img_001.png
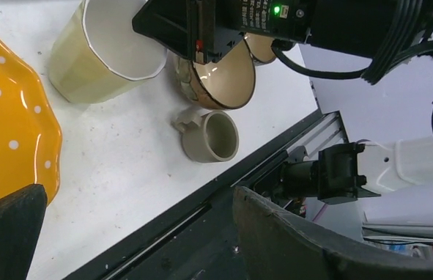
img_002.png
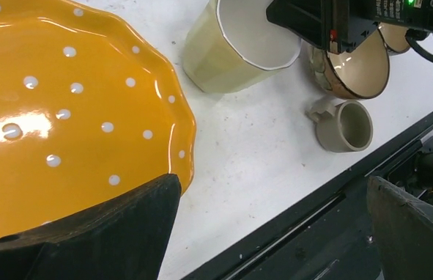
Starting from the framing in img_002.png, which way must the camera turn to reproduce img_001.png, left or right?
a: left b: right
b
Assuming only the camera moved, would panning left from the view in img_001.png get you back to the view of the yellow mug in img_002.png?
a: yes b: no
a
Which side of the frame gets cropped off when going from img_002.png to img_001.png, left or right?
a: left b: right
a
